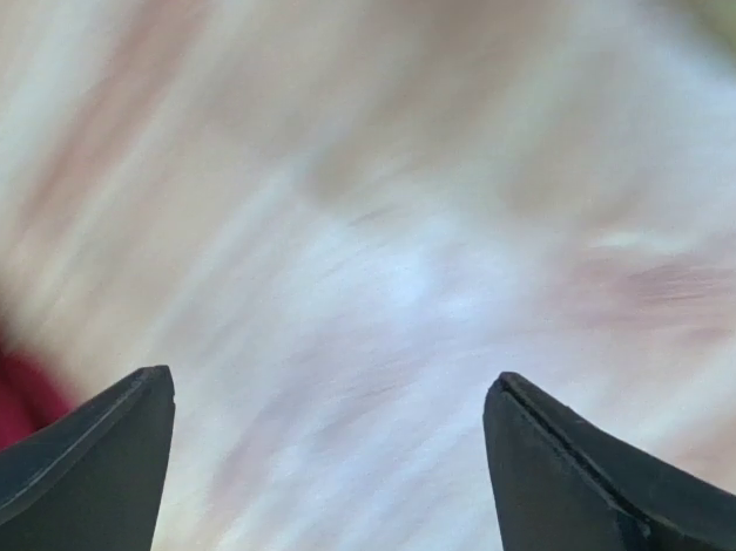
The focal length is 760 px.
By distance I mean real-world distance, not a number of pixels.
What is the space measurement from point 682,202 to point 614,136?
0.022m

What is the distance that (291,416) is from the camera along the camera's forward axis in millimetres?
225

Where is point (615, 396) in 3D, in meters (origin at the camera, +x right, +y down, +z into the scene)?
(0.064, 0.032, 0.199)

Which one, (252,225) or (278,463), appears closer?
(252,225)

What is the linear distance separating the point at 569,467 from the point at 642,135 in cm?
10.3

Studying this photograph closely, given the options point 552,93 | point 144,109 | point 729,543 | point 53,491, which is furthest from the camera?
point 144,109

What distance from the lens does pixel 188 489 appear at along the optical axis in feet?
0.804

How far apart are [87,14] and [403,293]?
110 millimetres

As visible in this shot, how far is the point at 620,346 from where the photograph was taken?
194 mm

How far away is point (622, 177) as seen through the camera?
179 mm

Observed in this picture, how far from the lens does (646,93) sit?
0.565 feet

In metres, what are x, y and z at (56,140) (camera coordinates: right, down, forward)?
(-0.088, -0.038, 0.211)

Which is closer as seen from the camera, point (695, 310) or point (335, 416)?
point (695, 310)

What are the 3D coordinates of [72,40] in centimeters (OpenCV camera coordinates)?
(-7.9, -6.3, 19.9)

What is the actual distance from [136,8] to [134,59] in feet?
0.041

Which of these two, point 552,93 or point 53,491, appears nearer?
point 53,491

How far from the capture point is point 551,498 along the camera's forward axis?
0.343 feet

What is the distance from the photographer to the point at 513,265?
0.633 ft

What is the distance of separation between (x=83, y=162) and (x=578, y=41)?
0.440 ft

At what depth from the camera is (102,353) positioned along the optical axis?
0.233 m

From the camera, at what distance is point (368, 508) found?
230mm

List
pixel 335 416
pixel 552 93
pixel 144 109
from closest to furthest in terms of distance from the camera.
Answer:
pixel 552 93
pixel 144 109
pixel 335 416

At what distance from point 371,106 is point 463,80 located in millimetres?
23
